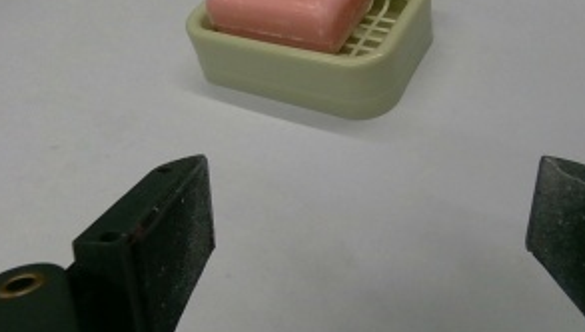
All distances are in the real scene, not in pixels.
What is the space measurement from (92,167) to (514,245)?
20.7cm

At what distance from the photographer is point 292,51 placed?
20.8 centimetres

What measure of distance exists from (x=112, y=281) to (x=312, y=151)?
148 mm

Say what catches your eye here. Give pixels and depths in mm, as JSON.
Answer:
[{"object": "soap dish", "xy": [382, 67], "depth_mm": 195}]

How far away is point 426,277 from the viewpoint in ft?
0.522

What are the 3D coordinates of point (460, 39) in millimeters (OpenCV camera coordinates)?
(94, -71, 235)

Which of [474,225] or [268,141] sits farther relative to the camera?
[268,141]

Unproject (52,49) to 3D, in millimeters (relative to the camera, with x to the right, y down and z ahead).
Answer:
(-169, -83, 325)

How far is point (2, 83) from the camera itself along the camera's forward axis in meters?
0.310

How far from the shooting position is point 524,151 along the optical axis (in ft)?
0.596

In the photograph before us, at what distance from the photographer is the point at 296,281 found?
0.171m

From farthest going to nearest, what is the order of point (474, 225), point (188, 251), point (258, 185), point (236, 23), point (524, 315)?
1. point (236, 23)
2. point (258, 185)
3. point (474, 225)
4. point (524, 315)
5. point (188, 251)

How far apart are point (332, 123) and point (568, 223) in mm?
142

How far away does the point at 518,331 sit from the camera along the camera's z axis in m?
0.140

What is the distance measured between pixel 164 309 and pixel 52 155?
206 mm

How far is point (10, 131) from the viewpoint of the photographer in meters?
0.273

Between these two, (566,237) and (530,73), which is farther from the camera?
(530,73)

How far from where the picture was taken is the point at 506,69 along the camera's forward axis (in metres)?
0.213
